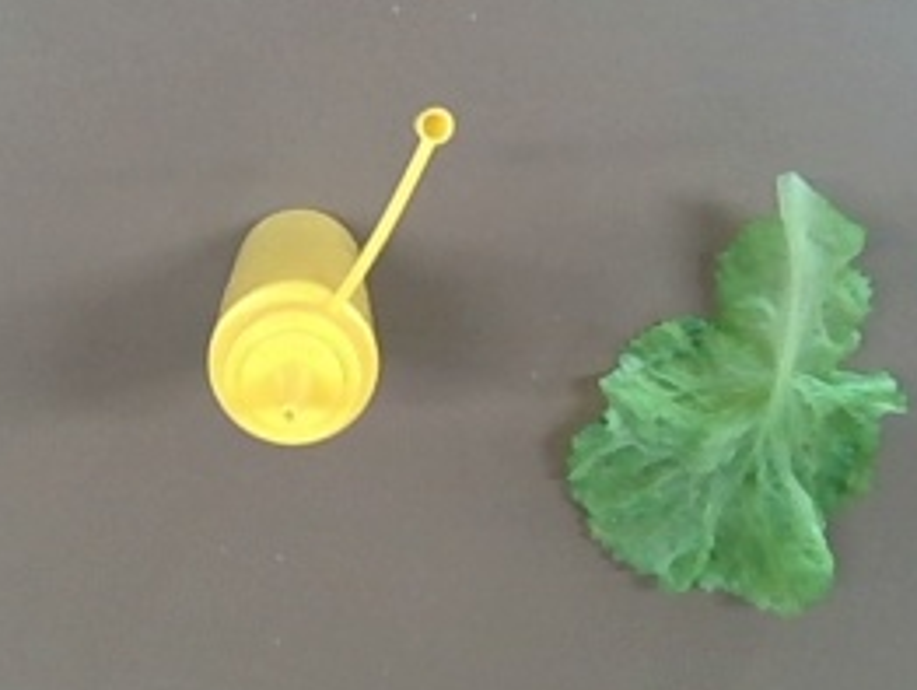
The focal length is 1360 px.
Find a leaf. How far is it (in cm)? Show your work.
Position in the image: (736, 429)
Edges: (666, 588), (842, 218)
Apparent size = sqrt((842 - 666)^2 + (588 - 218)^2) = 410 px
True size ≈ 15.7 cm
Depth = focal length * true size / apparent size = 1360 * 15.7 / 410 = 52.1 cm
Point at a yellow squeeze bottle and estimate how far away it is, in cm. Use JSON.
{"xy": [295, 334], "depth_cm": 36.7}
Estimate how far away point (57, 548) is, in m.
0.54
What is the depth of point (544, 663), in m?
0.55
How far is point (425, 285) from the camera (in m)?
0.52
